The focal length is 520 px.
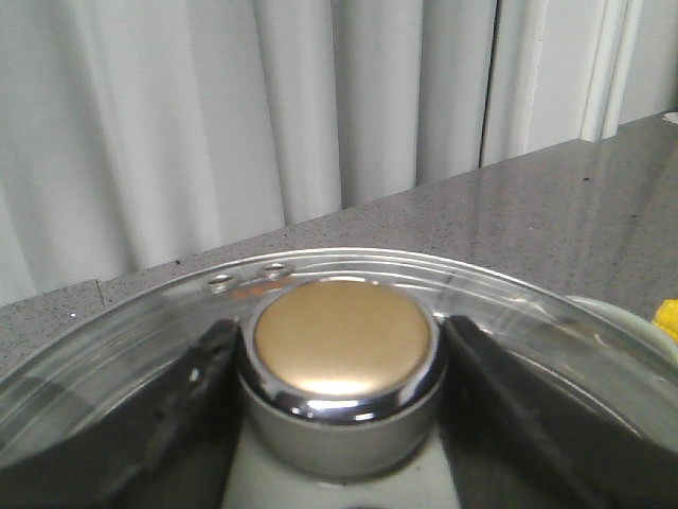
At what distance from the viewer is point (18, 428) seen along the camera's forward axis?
166mm

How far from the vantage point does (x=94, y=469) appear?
65 millimetres

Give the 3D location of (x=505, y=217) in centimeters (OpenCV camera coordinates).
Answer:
(18.3, -1.7, 57.6)

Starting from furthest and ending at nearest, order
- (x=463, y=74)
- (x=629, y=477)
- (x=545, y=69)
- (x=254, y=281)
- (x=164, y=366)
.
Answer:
(x=545, y=69), (x=463, y=74), (x=254, y=281), (x=164, y=366), (x=629, y=477)

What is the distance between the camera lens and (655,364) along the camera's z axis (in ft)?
0.605

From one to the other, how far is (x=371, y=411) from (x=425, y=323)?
2.4 centimetres

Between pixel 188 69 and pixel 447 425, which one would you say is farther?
pixel 188 69

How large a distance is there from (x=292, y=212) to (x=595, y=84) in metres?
0.479

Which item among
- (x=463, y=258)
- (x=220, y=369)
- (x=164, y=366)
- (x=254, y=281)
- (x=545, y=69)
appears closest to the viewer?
(x=220, y=369)

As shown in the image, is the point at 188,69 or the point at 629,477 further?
the point at 188,69

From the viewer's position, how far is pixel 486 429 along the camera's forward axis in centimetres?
8.8

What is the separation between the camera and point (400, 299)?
11.7 centimetres

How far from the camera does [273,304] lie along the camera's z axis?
4.59 inches

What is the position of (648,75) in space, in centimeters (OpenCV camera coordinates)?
(48.6, -24.7, 82.9)

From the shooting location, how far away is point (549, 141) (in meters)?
0.761

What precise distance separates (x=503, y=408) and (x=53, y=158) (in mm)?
459

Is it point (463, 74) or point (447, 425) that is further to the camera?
point (463, 74)

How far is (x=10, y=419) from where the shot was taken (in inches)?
6.59

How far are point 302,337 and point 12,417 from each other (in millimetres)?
121

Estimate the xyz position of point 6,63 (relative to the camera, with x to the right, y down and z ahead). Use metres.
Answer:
(-0.251, -0.128, 0.396)

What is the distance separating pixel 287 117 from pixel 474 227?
0.229m

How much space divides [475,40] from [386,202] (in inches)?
8.70

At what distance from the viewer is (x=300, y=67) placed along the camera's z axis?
0.522 m
